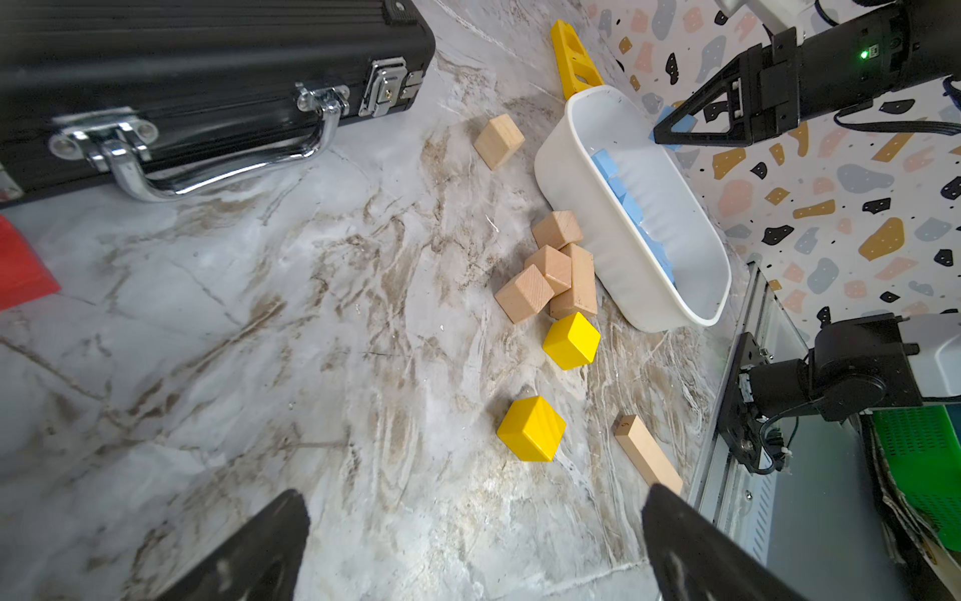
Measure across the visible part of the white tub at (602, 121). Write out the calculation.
Real size ≈ 22.2 cm
Edge pixels: (565, 109), (704, 326)
Size in the image = √((704 − 565)² + (326 − 109)²) = 258 px
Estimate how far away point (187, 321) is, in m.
0.17
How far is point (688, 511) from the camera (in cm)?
8.2
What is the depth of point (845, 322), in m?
0.37
